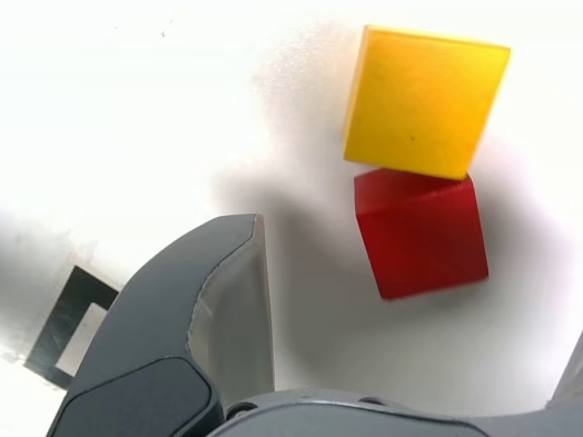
Input: Tearing strips off a print of this image starting at its top, which of the yellow cube at 423,91 or the small red block at 418,221 is torn away first? Format: JSON
Output: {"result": "the yellow cube"}
Input: In a coordinate system for this image where y increases upward, would the small red block at 418,221 get a lower y value than the yellow cube at 423,91? Format: JSON
Output: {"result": "yes"}
Input: Where should a highlight box go to cover the yellow cube at 423,91, left or right? Format: JSON
Output: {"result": "right"}
